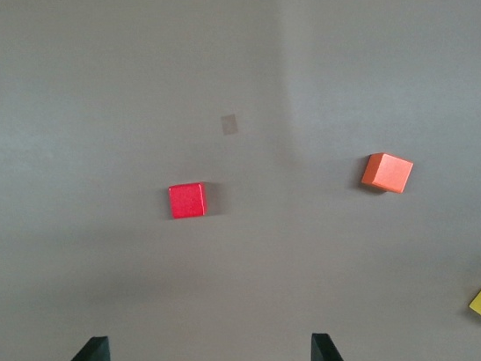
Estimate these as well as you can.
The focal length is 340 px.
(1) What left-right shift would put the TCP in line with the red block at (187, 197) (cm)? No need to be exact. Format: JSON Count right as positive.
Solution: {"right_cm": -6}
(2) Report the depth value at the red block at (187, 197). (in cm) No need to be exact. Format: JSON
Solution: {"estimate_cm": 52}
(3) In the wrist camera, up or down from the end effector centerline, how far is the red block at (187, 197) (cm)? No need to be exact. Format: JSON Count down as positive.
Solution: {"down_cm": -5}
